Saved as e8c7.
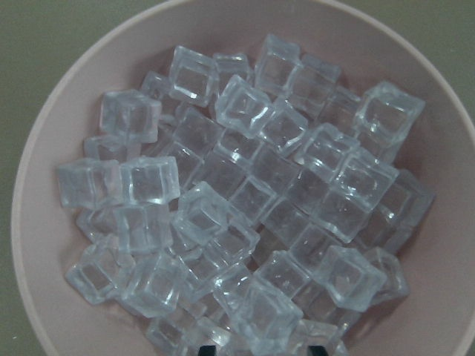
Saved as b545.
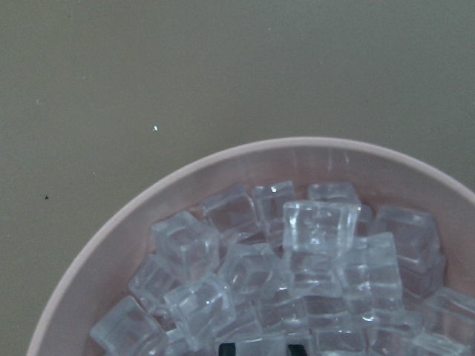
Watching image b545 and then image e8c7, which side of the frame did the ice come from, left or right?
Right
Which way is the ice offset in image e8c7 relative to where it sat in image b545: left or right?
Left
